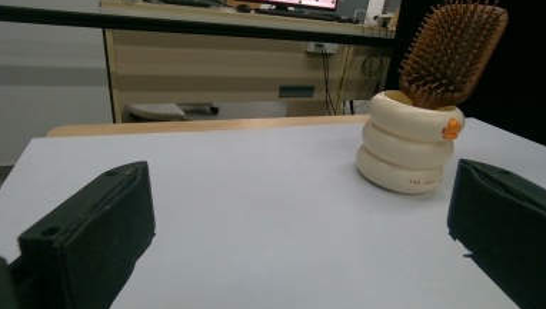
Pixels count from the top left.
- does the point at (463,221) exceed 5.3 inches in distance from the camera
- Nope.
- The cream holder located at (409,150) and the point at (256,120): which of them is farther from the lens?
- The point at (256,120).
- Of the two, the point at (412,251) and the point at (167,278), which is closest to the camera?
- The point at (167,278).
- For this image, is the point at (488,12) less than 30 inches away from the camera?
- Yep.
- Could you work out the distance between the cream holder located at (409,150) and the point at (256,120)?
- 11.8 inches.
- Distance from camera to the point at (10,62): does it exceed 96 inches?
- Nope.
- Give the depth of the point at (240,295) relative to the camera.
- 8.3 inches.
- Compute the norm of the vector from the point at (167,278) to the point at (488,12).
- 16.3 inches.
